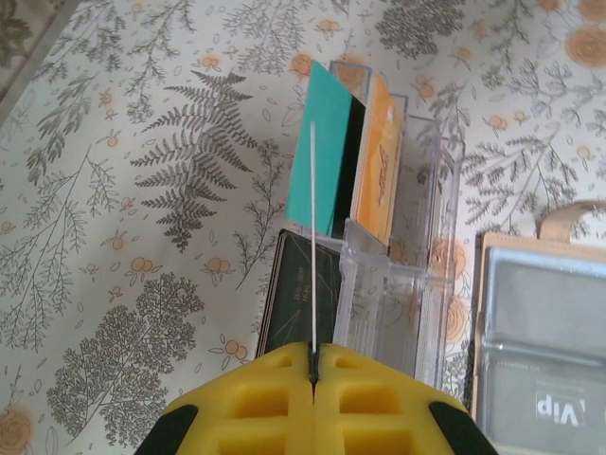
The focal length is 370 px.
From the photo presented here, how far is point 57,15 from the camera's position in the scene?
34.5 cm

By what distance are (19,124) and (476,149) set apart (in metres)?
0.386

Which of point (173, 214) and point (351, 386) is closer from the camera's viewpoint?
point (351, 386)

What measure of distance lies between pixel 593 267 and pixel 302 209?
22.0cm

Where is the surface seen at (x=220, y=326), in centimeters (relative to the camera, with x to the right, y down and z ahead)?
(-6.2, 7.1, 26.7)

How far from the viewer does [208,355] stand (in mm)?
262

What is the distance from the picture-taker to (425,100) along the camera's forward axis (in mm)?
301

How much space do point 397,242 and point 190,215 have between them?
0.160 m

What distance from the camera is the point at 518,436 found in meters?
0.231

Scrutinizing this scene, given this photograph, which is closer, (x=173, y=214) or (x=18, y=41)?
(x=173, y=214)

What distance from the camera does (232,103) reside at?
0.310 meters

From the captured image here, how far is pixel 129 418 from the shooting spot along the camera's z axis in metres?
0.255

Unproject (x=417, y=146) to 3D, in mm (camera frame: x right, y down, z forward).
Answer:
(88, -65, 291)

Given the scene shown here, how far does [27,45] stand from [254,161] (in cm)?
24.9

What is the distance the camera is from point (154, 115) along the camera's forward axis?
31.2cm

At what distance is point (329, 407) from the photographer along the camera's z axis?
0.206 ft

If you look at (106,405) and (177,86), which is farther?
(177,86)
